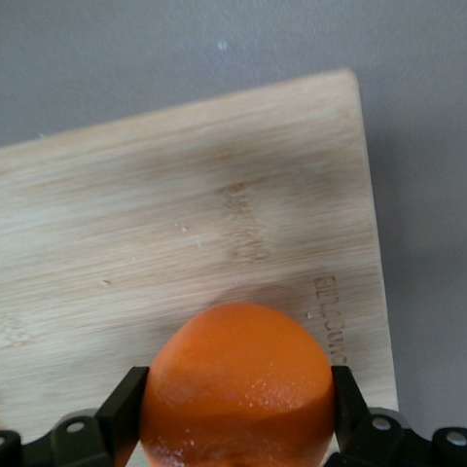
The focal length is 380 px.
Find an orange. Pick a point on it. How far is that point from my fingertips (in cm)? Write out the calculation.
Where the fingertips would meet: pixel (240, 380), depth ≈ 16.4 cm
Orange: pixel (239, 393), depth ≈ 12.0 cm
Forward = object depth - fingertip depth = 12.0 - 16.4 = -4.4 cm
Right of the fingertips ≈ 0.3 cm
Down from the fingertips ≈ -1.2 cm
Straight-line distance = √(forward² + right² + down²) = √((-4.4)² + 0.3² + (-1.2)²) = 4.6 cm
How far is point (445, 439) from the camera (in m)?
0.101
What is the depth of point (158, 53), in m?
0.151
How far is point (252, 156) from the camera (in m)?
0.152
